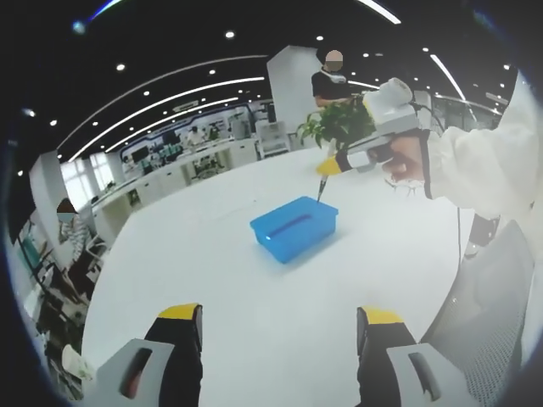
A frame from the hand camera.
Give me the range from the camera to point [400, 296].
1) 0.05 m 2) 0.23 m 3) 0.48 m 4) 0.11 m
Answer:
2
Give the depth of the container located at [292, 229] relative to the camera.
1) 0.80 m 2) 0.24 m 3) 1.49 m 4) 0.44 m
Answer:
4
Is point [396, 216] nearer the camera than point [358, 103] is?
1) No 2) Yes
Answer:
2
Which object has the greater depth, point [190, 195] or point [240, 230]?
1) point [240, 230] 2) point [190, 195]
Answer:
2
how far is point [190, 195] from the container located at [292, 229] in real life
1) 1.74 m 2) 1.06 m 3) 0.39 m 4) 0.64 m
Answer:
4
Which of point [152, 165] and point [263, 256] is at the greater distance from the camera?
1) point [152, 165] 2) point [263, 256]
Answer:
1
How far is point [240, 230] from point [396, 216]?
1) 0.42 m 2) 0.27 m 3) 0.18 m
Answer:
1
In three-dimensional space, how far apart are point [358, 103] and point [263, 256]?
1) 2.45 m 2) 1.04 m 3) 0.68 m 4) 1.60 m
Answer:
3
